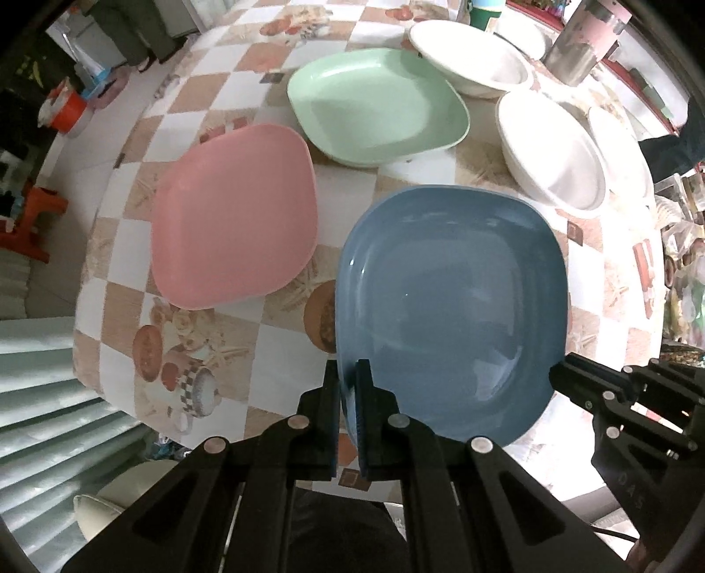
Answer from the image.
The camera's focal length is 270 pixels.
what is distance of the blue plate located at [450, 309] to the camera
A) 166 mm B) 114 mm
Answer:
A
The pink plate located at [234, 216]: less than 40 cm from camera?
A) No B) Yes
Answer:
B
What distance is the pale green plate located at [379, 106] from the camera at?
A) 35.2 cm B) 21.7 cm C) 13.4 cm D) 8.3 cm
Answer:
B
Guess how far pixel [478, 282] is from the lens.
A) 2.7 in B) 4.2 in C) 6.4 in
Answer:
C
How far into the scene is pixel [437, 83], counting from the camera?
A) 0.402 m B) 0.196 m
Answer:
B
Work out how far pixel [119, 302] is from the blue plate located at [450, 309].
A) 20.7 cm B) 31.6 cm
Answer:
B
